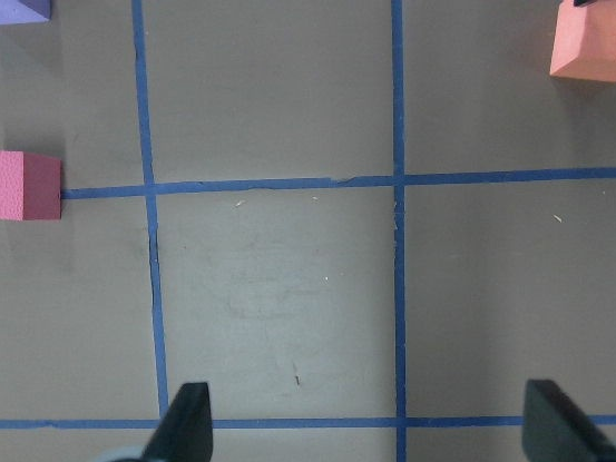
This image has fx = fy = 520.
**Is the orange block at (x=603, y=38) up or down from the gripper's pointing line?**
up

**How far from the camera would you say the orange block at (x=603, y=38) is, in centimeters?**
41.0 cm

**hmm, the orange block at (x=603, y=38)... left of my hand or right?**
right

